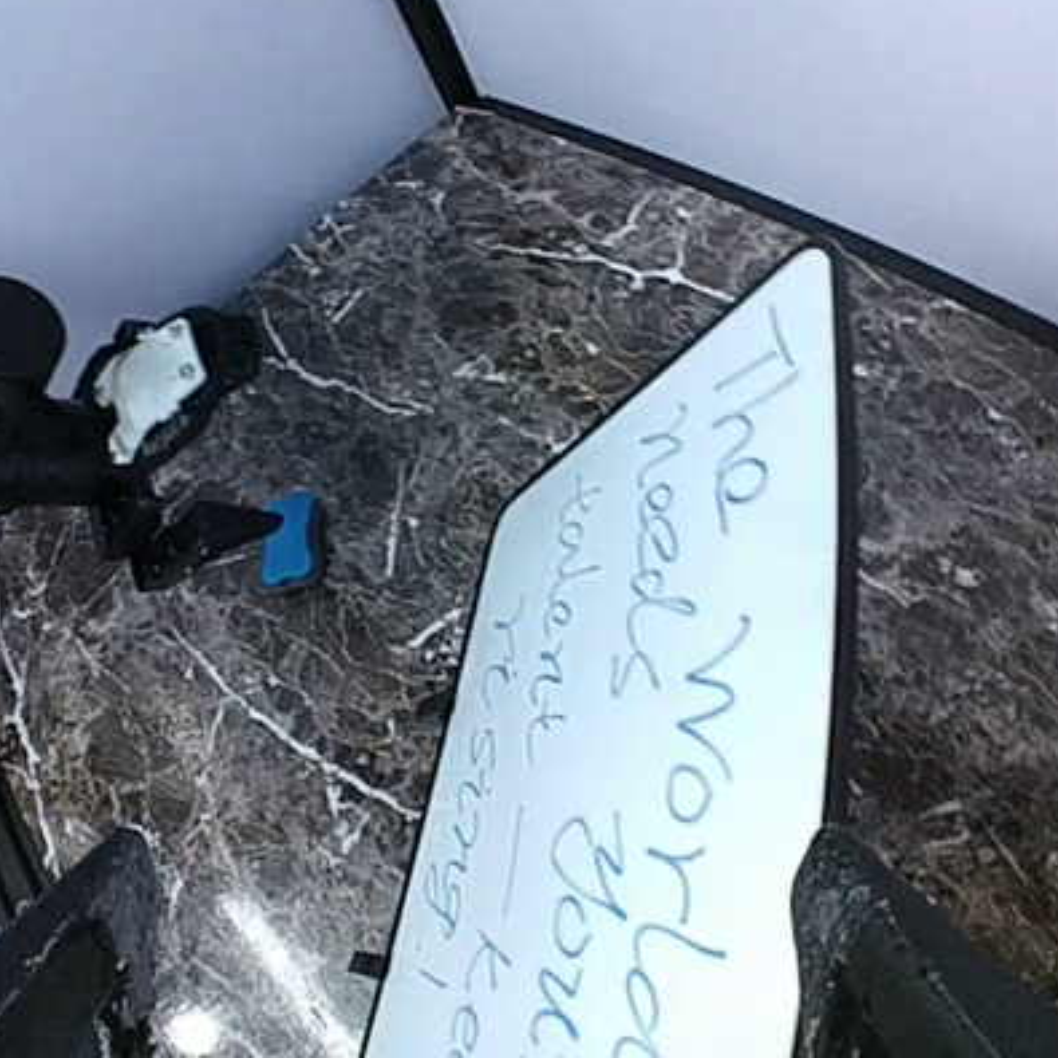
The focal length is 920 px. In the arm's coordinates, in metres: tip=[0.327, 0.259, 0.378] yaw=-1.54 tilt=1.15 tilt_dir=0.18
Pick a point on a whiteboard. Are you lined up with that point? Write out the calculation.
Whiteboard: pixel (649, 721)
Spot straight below the gripper: (680, 974)
Error right in the image: about -0.007 m
Error up in the image: about 0.090 m
Image right, in the arm's axes = (cos(yaw), sin(yaw)) = (cos(-1.54), sin(-1.54)) = (0.031, -1.000)
Image up, in the arm's axes = (-sin(yaw), cos(yaw)) = (1.000, 0.031)
Move = error right * image right + error up * image up = -0.007 * (0.031, -1.000) + 0.090 * (1.000, 0.031) = (0.090, 0.010) m
Goal = tip + move = (0.327, 0.259) + (0.090, 0.010) = (0.417, 0.269) m
Distance to move = sqrt(0.090^2 + 0.010^2) = 0.091 m
Lined up (within 0.02 m)? 0.091 >= 0.02, so no
